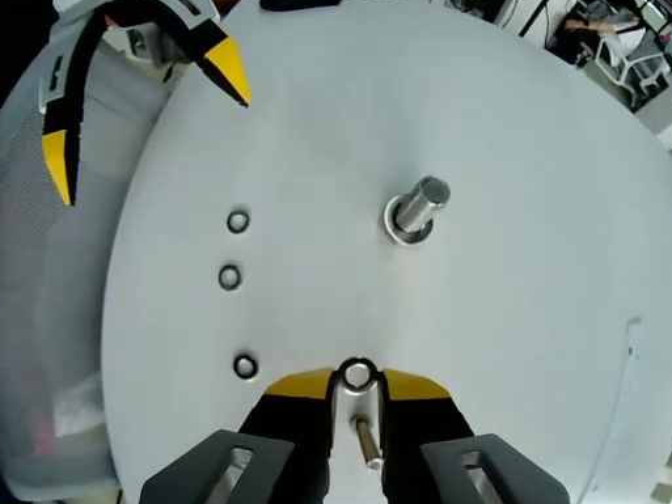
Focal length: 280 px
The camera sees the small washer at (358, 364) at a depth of 11.9 centimeters.
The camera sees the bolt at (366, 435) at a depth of 14.6 centimeters.
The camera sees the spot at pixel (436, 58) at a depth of 24.4 centimeters.
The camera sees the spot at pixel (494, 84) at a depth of 24.1 centimeters.
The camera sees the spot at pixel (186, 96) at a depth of 22.6 centimeters.
